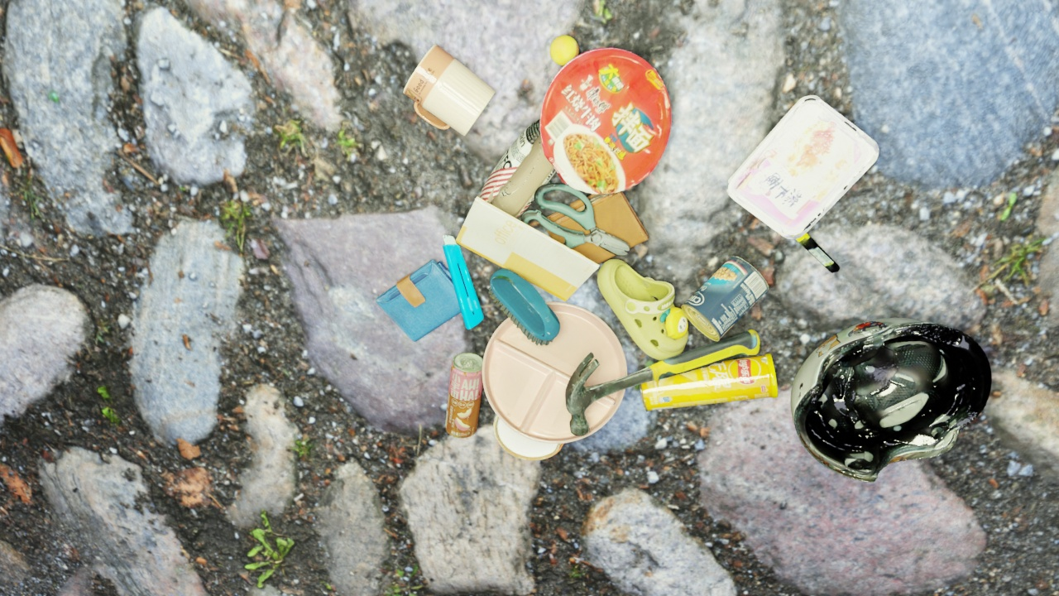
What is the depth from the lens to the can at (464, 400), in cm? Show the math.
Edge pixels: (469, 352), (460, 437)
Real size across the line of sight: about 14.9 cm
Apparent size = sqrt((469 - 460)^2 + (437 - 352)^2) = 85 px
Focal length: about 760 px
Depth = focal length * real size / apparent size = 760 * 14.9 / 85 = 133.2 cm
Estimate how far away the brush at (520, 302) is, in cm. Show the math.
Edge pixels: (493, 273), (554, 337)
Real size across the line of sight: about 14.0 cm
Apparent size = sqrt((554 - 493)^2 + (337 - 273)^2) = 88 px
Depth = focal length * real size / apparent size = 760 * 14.0 / 88 = 120.9 cm
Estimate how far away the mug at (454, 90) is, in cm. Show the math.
Edge pixels: (413, 70), (478, 118)
Real size across the line of sight: about 11.5 cm
Apparent size = sqrt((478 - 413)^2 + (118 - 70)^2) = 81 px
Depth = focal length * real size / apparent size = 760 * 11.5 / 81 = 107.9 cm
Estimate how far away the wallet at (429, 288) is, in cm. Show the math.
Edge pixels: (387, 314), (448, 272)
Real size across the line of sight: about 12.5 cm
Apparent size = sqrt((448 - 387)^2 + (314 - 272)^2) = 74 px
Depth = focal length * real size / apparent size = 760 * 12.5 / 74 = 128.4 cm
